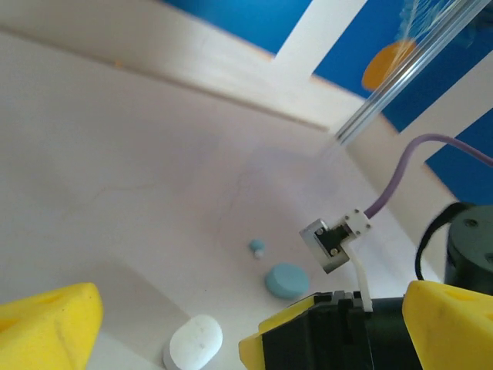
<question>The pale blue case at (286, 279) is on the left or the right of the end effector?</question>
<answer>right</answer>
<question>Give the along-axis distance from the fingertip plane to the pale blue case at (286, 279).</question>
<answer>23.6 cm</answer>
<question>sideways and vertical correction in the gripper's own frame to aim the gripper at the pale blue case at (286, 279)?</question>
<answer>right: 4.9 cm; down: 21.3 cm</answer>
